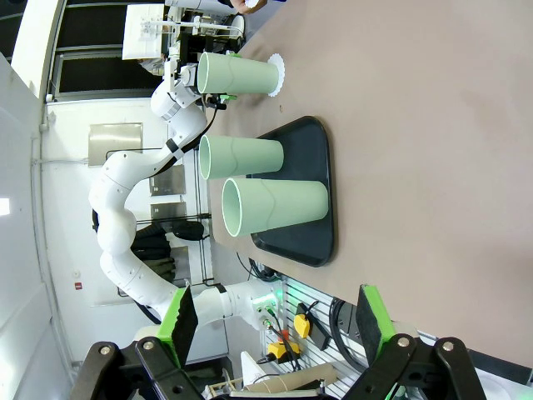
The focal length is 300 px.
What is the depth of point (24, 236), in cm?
270.1
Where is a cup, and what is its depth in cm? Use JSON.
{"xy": [256, 204], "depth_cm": 41.6}
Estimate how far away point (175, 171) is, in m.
4.11
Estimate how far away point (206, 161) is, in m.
0.59
